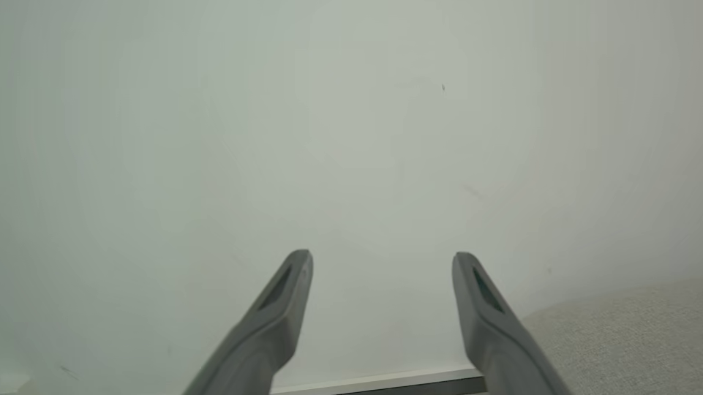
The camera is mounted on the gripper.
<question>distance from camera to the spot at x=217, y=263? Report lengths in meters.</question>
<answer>About 0.676 meters from the camera.</answer>
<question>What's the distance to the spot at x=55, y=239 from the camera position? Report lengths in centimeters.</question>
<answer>Somewhere near 70.6 centimeters.</answer>
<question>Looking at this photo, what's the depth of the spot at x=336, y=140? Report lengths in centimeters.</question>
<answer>About 59.4 centimeters.</answer>
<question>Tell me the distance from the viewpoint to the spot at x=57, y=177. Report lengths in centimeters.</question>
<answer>67.4 centimeters or so.</answer>
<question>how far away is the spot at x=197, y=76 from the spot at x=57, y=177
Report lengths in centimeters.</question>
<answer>Approximately 32.7 centimeters.</answer>
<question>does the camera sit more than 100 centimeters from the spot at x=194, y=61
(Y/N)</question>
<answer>N</answer>
